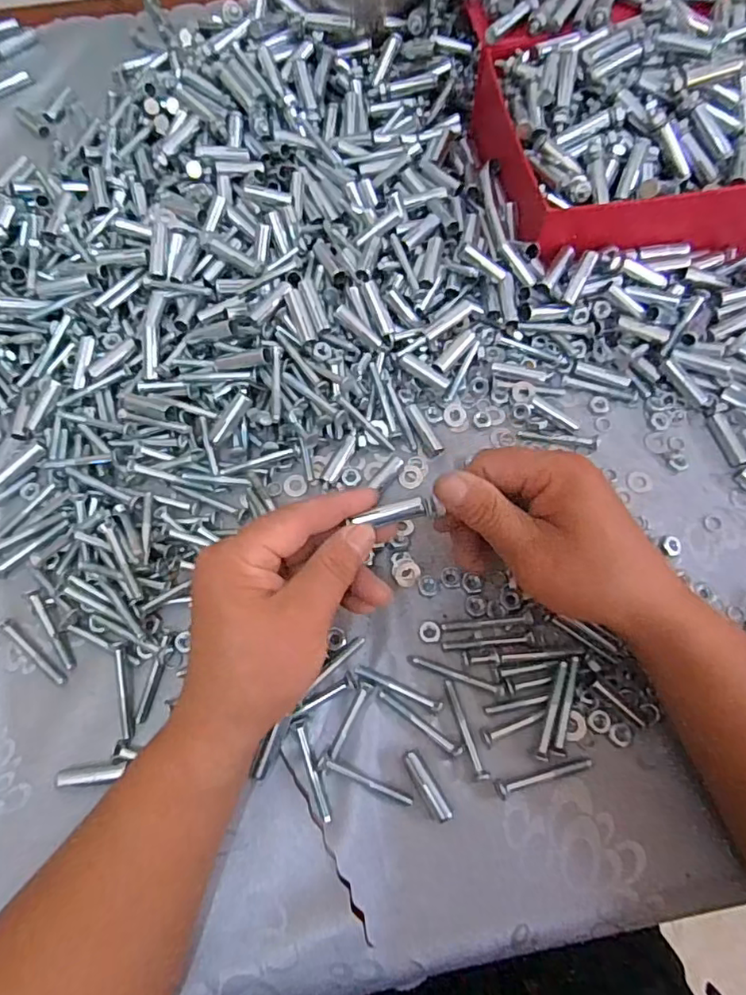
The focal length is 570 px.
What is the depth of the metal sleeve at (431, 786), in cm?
32.0
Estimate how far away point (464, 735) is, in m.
0.328
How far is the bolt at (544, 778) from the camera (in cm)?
32.2
